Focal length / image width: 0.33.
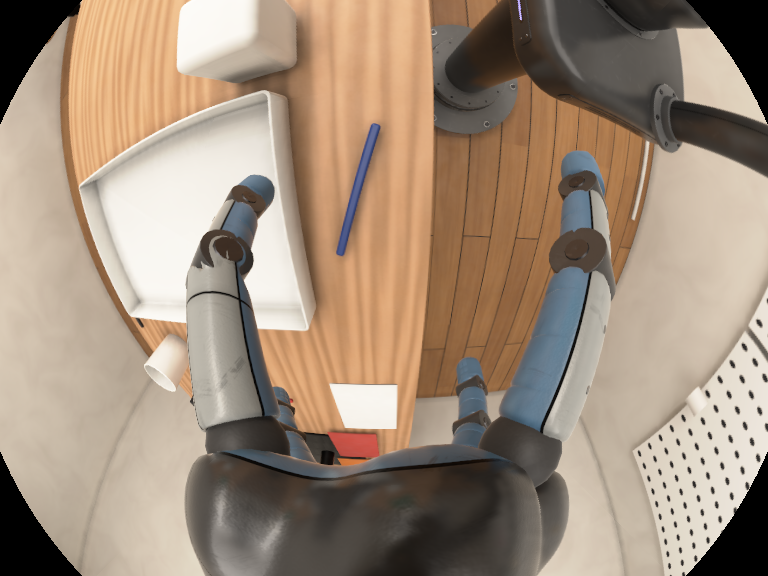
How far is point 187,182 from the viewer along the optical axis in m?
0.270

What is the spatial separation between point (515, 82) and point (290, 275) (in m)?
1.071

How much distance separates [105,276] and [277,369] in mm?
2391

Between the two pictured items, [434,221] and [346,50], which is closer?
[346,50]

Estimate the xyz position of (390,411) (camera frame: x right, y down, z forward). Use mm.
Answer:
(16, 313, 586)

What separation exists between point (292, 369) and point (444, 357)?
4.135 ft

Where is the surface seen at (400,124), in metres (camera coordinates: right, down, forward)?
(0.019, -0.190, 0.249)

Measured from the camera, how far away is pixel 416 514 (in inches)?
0.78

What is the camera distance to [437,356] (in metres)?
1.570

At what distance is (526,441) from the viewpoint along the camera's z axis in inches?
1.39

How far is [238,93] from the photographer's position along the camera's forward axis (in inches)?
8.40

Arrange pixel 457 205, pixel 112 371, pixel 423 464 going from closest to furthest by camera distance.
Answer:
1. pixel 423 464
2. pixel 457 205
3. pixel 112 371

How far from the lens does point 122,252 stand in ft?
1.079

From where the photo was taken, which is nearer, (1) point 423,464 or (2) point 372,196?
(1) point 423,464

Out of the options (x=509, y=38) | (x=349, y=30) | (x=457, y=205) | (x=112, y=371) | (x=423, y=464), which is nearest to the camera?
(x=423, y=464)

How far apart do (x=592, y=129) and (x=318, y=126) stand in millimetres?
1317

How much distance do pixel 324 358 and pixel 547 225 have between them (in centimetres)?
118.5

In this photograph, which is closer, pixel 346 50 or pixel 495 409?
pixel 346 50

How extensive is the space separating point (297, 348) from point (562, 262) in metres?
0.477

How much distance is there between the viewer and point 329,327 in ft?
1.398

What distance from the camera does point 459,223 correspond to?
1070 mm

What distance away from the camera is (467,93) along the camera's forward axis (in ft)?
2.122

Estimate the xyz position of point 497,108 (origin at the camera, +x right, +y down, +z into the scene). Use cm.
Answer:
(44.2, -69.9, 73.5)
